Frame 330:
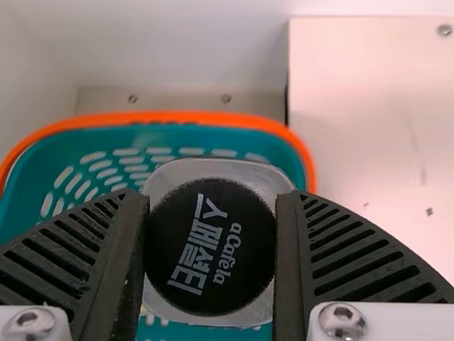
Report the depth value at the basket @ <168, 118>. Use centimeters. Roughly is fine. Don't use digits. Thirty-nine centimetres.
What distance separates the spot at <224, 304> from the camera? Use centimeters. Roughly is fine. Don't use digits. Eleven centimetres.
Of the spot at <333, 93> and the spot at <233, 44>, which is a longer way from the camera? The spot at <233, 44>.
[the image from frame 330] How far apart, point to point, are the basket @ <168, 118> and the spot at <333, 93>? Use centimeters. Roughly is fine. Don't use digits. Seventeen centimetres.
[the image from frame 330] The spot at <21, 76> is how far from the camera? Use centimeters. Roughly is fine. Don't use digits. Fifty-one centimetres.
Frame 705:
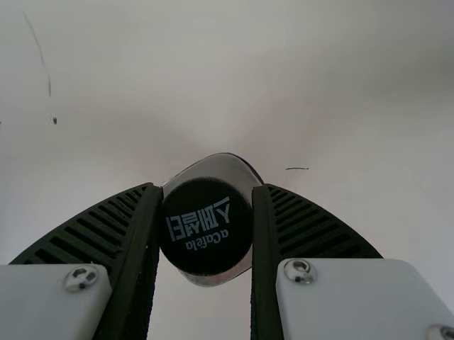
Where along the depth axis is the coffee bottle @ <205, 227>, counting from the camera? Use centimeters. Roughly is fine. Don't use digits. Eleven centimetres.
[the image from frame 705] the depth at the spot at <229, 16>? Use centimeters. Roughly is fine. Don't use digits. Thirty centimetres.
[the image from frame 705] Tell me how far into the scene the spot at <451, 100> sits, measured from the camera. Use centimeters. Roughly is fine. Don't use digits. Twenty-eight centimetres.
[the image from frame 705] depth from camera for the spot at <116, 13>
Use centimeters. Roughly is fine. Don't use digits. Thirty centimetres.
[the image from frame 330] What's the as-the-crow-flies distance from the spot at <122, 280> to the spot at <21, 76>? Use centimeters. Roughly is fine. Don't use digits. Fifty centimetres.
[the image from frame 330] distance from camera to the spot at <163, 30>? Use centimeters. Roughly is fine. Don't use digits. Forty-nine centimetres.
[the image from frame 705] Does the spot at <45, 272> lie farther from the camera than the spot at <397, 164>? No.
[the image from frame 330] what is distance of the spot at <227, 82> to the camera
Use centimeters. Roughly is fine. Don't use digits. Fifty-eight centimetres.
